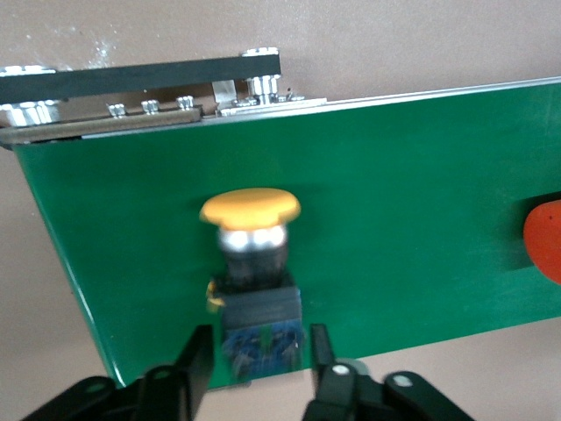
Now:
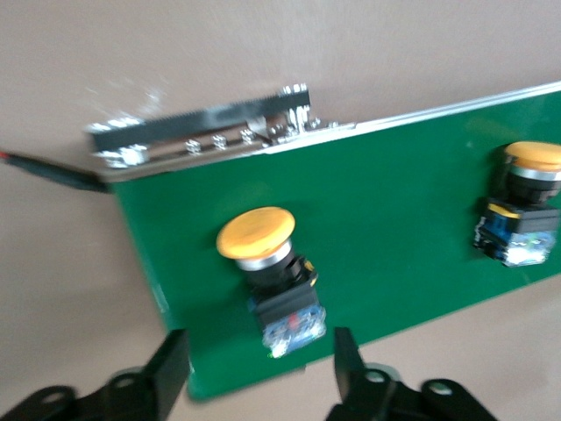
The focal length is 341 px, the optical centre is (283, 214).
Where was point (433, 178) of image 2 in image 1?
[422, 177]
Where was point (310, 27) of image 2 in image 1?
out of view
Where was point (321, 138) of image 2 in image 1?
[276, 112]
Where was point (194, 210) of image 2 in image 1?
[113, 185]
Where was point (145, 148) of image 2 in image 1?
[54, 105]
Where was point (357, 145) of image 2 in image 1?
[323, 125]
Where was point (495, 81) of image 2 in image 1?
[528, 66]
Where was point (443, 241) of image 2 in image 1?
[429, 255]
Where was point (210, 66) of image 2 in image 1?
[170, 17]
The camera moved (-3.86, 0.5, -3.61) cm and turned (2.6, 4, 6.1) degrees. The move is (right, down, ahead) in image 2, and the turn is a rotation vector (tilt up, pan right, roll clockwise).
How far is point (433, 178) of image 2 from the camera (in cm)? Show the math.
Match in image 1: (422, 177)
Lens distortion: small
With the camera's turn undone = (422, 177) rotated by (-2.6, -4, -6.1) degrees = (391, 180)
Disparity in x = 391 − 433 = -42 px
Pixels from centre = 391 − 283 = 108 px
Depth = (focal length × move right − pixels from centre × move ahead) / disparity = (341 × (-3.86) − 108 × (-3.61)) / (-42) = (-1316.26 − (-389.88)) / (-42) = -926.38 / (-42) = 22.1 cm
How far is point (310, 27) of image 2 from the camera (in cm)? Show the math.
Match in image 1: out of view, so can't triangulate
Estimated depth ≈ 23.2 cm
